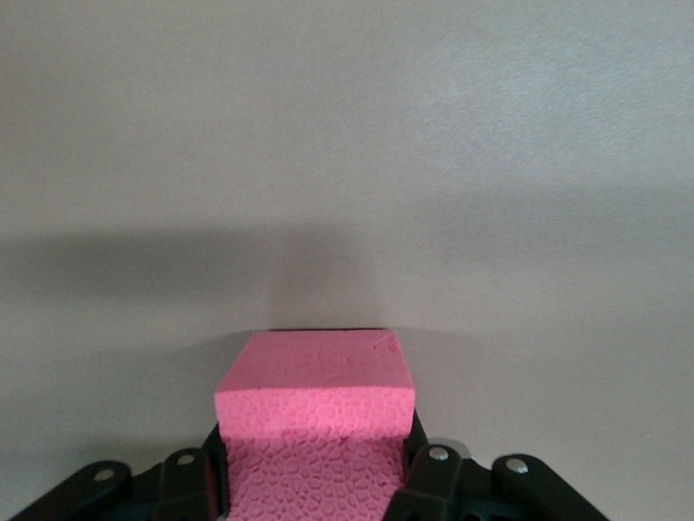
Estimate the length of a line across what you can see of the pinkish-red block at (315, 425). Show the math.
True size ≈ 5.5 cm
Endpoints: (220, 425), (410, 425)
Apparent size = 410 - 220 = 190 px
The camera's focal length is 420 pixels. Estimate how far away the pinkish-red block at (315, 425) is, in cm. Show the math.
Distance from the camera = focal length × true size / apparent size = 420 × 5.5 / 190 = 12.2 cm
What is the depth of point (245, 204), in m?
0.174
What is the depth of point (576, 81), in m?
0.165
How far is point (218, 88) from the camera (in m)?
0.166
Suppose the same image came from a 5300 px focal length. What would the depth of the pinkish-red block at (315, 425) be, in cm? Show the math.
Distance from the camera = focal length × true size / apparent size = 5300 × 5.5 / 190 = 153.4 cm
